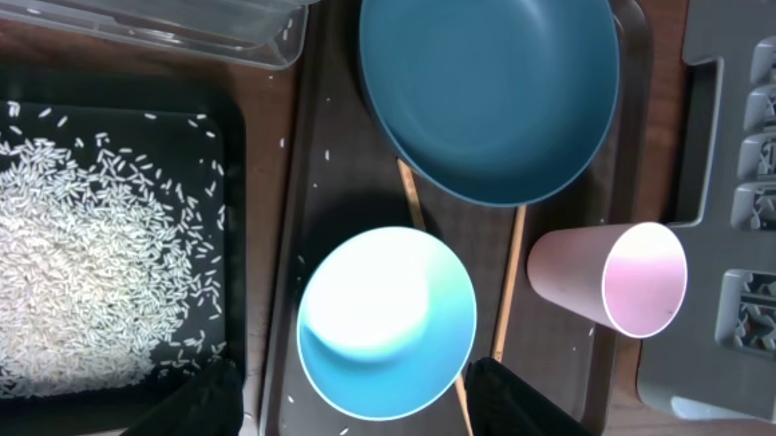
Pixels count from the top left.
To face the black tray at (102, 99) head-on, the hand should translate 144 millimeters left and 29 millimeters up.
The gap between the jaw tips and the pink cup is about 239 millimeters.
The forward offset of the black tray at (102, 99) from the gripper's fingertips along the tool axis is 187 millimeters.
